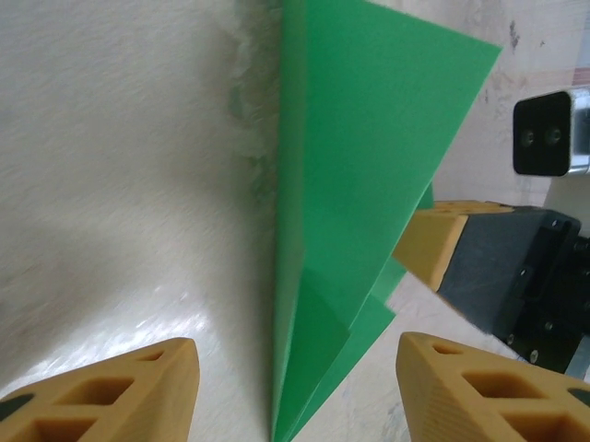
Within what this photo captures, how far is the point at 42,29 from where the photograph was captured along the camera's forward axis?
0.082 metres

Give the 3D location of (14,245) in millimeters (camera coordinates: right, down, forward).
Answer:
(-67, 6, 86)

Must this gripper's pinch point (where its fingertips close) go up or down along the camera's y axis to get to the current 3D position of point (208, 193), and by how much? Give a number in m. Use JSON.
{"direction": "up", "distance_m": 0.043}

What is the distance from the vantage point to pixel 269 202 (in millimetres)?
142

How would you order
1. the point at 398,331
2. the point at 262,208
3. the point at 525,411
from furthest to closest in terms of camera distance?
the point at 398,331
the point at 262,208
the point at 525,411

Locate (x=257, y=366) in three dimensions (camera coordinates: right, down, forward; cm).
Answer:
(-1.5, 6.4, 15.5)

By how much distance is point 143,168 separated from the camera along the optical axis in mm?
105

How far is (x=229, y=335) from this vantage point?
140 millimetres

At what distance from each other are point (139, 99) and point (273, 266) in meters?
0.081

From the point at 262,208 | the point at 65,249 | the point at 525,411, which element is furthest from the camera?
the point at 262,208

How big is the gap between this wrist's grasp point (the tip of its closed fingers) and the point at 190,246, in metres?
0.050

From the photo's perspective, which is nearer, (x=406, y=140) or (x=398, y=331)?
(x=406, y=140)

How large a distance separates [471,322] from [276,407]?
0.319 ft

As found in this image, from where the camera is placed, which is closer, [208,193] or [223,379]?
[208,193]

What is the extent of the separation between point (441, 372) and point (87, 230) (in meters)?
0.093

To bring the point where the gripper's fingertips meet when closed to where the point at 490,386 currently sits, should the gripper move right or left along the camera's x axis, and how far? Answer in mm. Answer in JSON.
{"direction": "right", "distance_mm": 40}

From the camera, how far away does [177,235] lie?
0.116m

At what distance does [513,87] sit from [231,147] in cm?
32.9

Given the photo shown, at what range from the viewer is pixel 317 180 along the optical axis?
12.9 centimetres

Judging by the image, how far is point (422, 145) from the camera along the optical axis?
117 millimetres

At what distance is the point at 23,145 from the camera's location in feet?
0.274

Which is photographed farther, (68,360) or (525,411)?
(68,360)

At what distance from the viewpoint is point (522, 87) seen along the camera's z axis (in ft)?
1.177

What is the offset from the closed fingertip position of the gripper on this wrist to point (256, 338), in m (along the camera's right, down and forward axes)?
(-0.015, 0.016, 0.057)

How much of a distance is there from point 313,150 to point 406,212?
0.038m

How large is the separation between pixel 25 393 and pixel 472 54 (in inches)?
5.47

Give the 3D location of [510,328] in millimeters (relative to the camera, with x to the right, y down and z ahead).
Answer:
(103, 52, 167)
